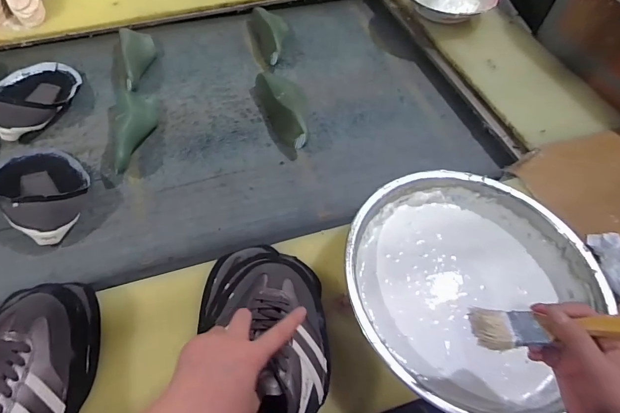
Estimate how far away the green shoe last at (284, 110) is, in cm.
83.7
